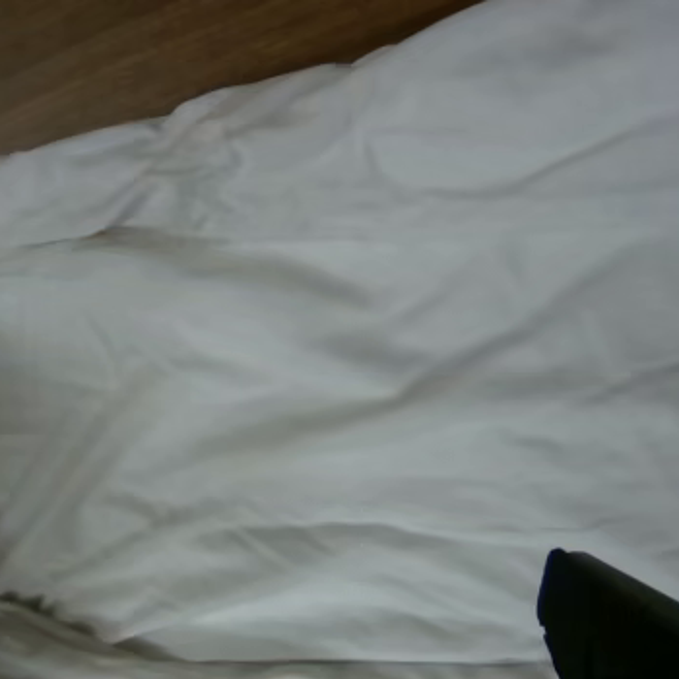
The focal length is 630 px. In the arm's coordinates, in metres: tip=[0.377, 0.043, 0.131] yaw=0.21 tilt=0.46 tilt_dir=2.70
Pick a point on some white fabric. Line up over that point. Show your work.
White fabric: at (359, 332)
Going straight down, the gripper lands at: (399, 387)
Error right in the picture ≈ -0.014 m
Error up in the picture ≈ 0.019 m
Picture right, in the arm's axes = (cos(yaw), sin(yaw)) = (cos(0.21), sin(0.21)) = (0.978, 0.208)
Picture up, in the arm's axes = (-sin(yaw), cos(yaw)) = (-0.208, 0.978)
Move = error right · picture right + error up · picture up = -0.014 · (0.978, 0.208) + 0.019 · (-0.208, 0.978) = (-0.018, 0.016) m
New position = tip + move = (0.377, 0.043) + (-0.018, 0.016) = (0.359, 0.059) m
Length of the move = √((-0.018)² + 0.016²) = 0.024 m
Lined up to begin with (within 0.02 m)? 0.024 ≥ 0.02, so no
